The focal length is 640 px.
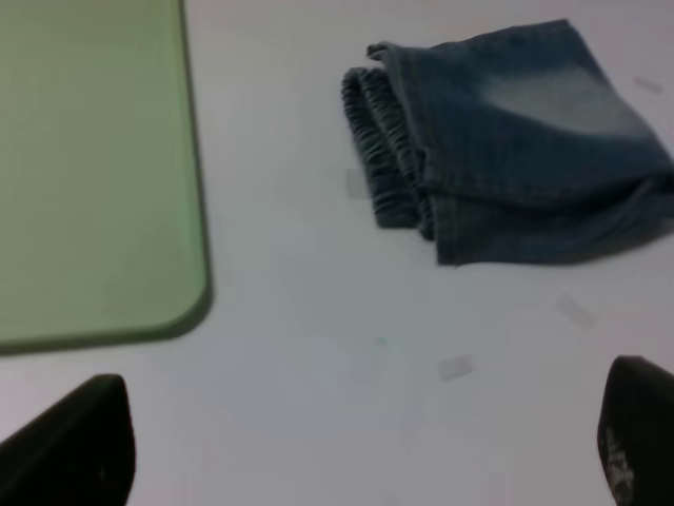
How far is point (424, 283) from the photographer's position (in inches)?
16.76

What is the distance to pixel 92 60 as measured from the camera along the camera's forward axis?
18.93 inches

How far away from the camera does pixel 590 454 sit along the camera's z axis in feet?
1.26

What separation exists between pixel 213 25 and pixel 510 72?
25.0 cm

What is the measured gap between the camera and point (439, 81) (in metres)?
0.50

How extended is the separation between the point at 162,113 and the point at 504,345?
287 millimetres

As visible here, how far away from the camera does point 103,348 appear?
36.3 cm

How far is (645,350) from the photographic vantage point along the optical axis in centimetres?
42.8

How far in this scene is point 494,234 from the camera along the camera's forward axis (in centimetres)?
44.0

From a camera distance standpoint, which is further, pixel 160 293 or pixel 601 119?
pixel 601 119

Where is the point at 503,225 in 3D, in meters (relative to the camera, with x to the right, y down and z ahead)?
(0.115, -0.018, 0.443)

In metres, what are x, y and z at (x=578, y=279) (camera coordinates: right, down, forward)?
(0.168, 0.020, 0.449)

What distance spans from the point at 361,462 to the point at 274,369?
0.07 metres

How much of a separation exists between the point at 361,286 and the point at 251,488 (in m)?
0.14

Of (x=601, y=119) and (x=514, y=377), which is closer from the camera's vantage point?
(x=514, y=377)

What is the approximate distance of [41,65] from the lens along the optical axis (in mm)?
469

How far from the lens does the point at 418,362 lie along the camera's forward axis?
15.53 inches

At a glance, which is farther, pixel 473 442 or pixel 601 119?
pixel 601 119

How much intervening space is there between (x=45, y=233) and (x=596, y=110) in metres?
0.43

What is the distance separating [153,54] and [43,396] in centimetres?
27.6

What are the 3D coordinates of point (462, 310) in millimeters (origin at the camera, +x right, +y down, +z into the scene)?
(82, 39, 419)
